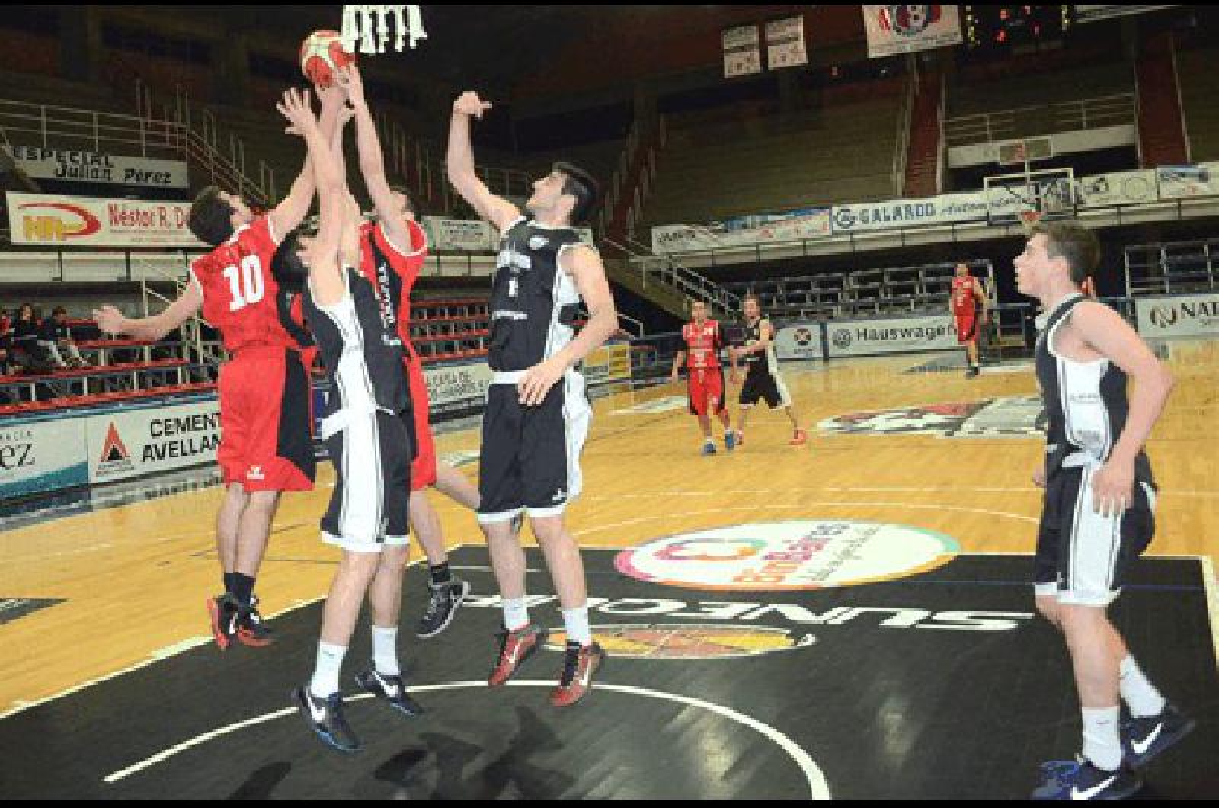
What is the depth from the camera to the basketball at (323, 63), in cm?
430.9
